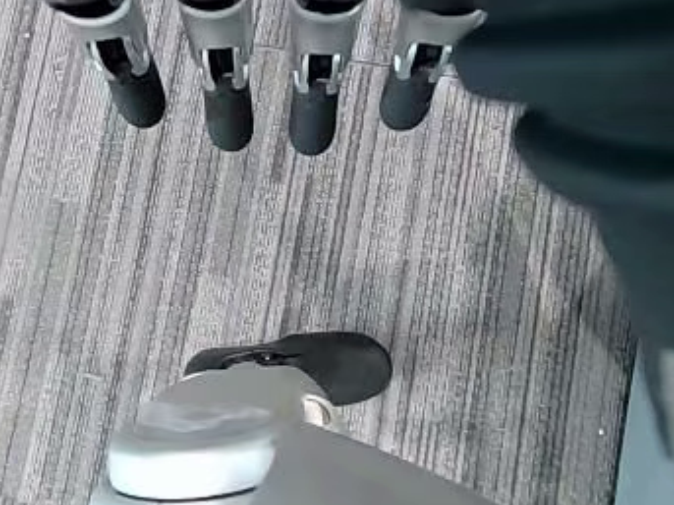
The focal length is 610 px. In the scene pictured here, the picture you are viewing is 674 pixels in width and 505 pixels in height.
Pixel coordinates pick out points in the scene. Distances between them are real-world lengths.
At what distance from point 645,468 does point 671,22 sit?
0.54 meters

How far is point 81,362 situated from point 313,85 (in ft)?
1.44

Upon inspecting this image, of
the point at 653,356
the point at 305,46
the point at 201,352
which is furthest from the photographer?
the point at 201,352

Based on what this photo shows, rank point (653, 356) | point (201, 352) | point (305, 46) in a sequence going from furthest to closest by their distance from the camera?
point (201, 352) → point (305, 46) → point (653, 356)

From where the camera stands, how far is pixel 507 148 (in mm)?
560

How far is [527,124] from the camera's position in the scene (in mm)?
69

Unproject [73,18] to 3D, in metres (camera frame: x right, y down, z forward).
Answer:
(-0.054, -0.048, 0.120)

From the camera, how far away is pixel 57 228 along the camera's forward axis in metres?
0.55

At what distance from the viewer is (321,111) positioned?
205 millimetres

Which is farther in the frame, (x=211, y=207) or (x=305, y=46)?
(x=211, y=207)

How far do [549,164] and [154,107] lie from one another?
0.487 ft

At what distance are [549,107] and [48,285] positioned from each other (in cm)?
56.0

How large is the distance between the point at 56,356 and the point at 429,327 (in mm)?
333

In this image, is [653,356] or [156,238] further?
[156,238]

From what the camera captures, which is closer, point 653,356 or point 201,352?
point 653,356

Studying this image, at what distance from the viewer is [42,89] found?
0.55 meters

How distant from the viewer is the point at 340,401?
524 mm

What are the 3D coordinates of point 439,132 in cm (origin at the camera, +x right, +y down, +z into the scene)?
(9.2, -11.0, 56.1)

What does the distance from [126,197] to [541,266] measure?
1.237ft

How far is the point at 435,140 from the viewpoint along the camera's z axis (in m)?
0.56

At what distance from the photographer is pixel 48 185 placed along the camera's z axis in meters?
0.55

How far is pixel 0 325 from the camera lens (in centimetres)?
53.8

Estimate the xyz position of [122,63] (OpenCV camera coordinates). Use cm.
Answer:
(-5.7, -5.0, 15.6)
